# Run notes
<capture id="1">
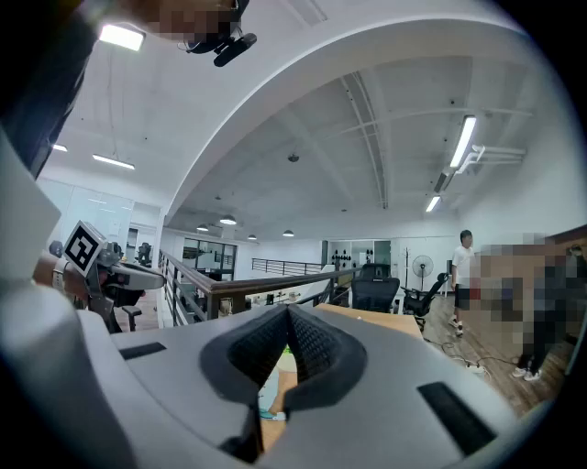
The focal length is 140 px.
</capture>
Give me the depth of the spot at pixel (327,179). Approximately 12.0 ft.
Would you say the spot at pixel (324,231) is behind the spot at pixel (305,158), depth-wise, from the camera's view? yes
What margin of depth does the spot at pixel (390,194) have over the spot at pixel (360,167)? Around 2.4 ft deeper.
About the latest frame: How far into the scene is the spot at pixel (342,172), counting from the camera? It's roughly 10.8 ft from the lens.
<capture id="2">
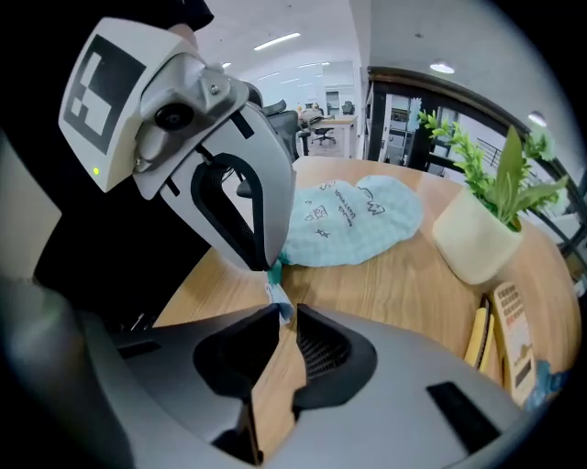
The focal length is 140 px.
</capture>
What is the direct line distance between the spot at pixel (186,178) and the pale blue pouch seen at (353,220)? Just about 0.5 ft.
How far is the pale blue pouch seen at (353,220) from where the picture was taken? Looks like 0.5 ft.
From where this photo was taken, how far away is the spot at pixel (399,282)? Approximately 0.4 ft.
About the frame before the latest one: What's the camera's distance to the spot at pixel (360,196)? 14.1 ft from the camera.
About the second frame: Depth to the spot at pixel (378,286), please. It's roughly 0.4 ft from the lens.
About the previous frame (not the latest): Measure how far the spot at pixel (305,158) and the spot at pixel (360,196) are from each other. Best guess: 8.1 ft.
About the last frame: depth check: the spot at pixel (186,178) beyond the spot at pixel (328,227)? no
